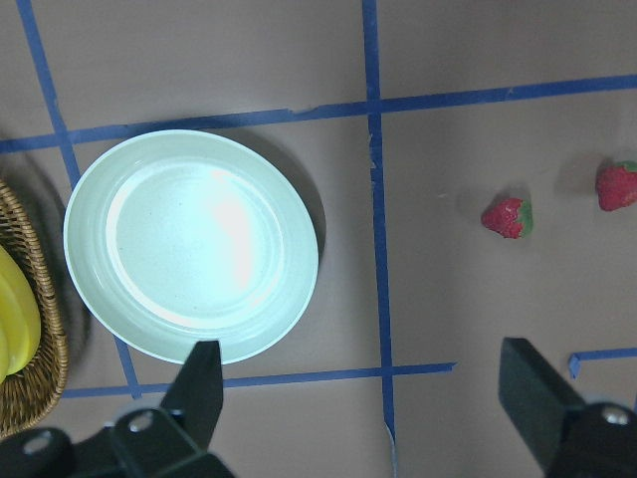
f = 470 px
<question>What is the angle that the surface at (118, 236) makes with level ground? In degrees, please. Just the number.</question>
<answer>8</answer>
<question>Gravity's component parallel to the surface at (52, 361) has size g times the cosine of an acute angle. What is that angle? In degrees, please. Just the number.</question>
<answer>46</answer>
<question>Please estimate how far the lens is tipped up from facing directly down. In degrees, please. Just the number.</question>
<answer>21</answer>
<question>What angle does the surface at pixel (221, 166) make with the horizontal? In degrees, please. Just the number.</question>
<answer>20</answer>
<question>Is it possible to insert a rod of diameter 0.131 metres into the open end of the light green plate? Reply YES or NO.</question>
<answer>YES</answer>
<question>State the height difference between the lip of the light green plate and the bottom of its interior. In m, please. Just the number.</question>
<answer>0.021</answer>
